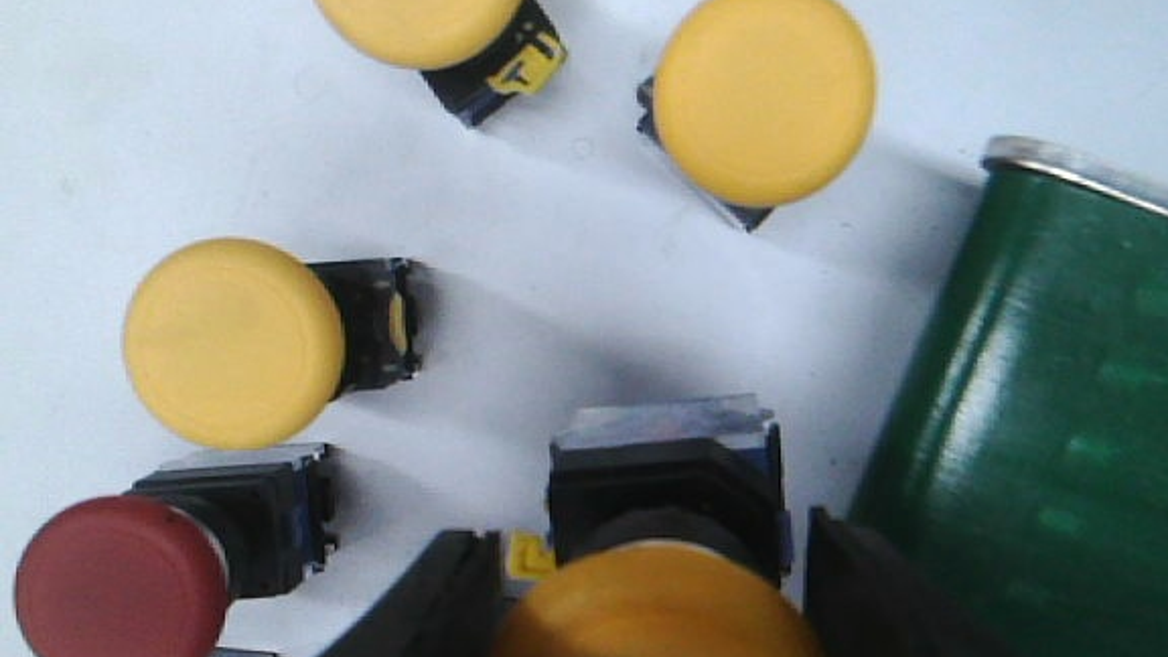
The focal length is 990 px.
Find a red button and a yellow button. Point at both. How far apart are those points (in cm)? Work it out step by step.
Red button: at (118, 587), depth ≈ 18.2 cm
Yellow button: at (232, 341), depth ≈ 17.6 cm
Gap in the image plane ≈ 5.0 cm
Depth gap = 18.2 - 17.6 = 0.6 cm
Straight-line distance = √(gap in the image plane² + depth gap²) = √(5.0² + 0.6²) = 5.0 cm
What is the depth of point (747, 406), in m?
0.177
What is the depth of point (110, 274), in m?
0.250
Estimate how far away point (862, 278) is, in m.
0.252
